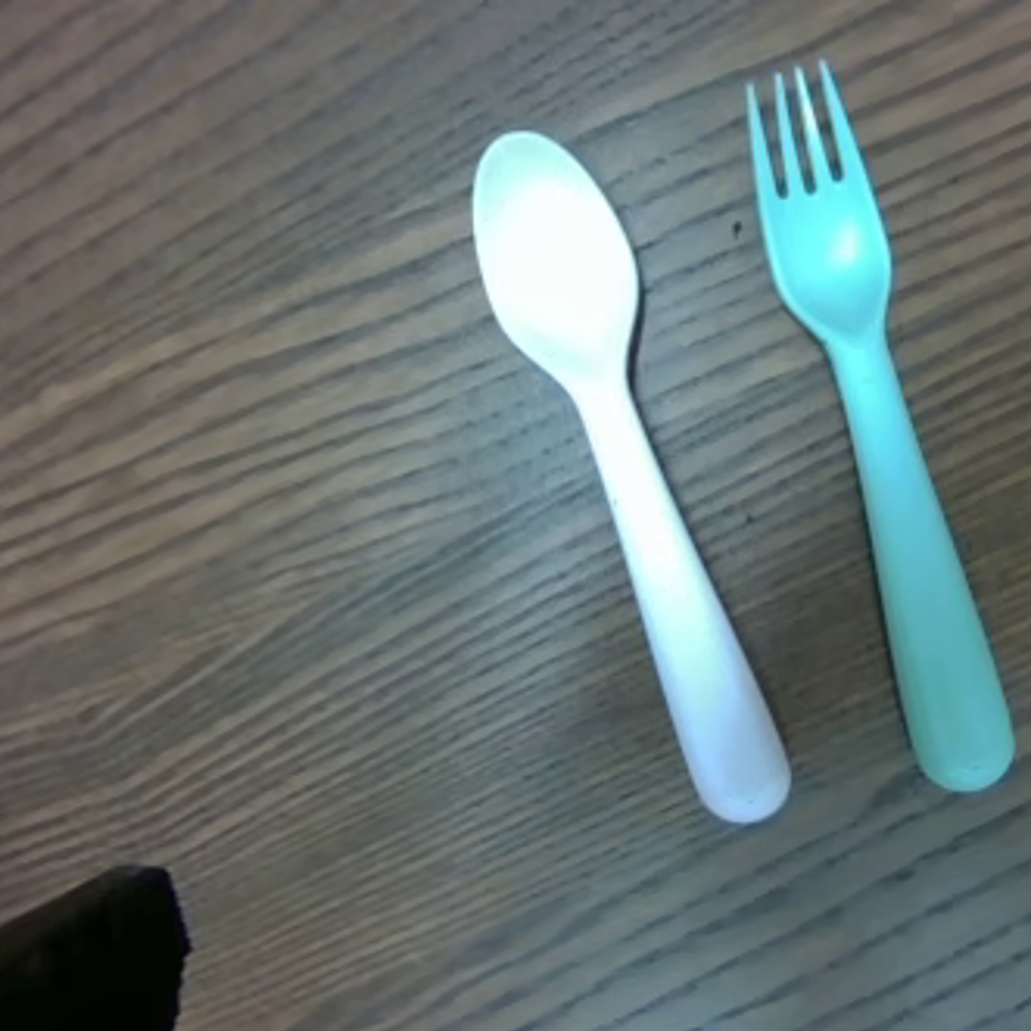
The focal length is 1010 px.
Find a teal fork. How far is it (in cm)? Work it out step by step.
Position in the image: (889, 468)
Opposite edges: (777, 76), (986, 784)
Apparent span = √((986 − 777)² + (784 − 76)²) = 738 px
True span ≈ 16.2 cm
Depth = focal length × true span ÷ apparent span = 1010 × 16.2 ÷ 738 = 22.2 cm
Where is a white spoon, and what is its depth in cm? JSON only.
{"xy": [627, 468], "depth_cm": 22.2}
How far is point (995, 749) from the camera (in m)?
0.23
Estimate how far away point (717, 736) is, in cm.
22.8
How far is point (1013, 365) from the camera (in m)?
0.22
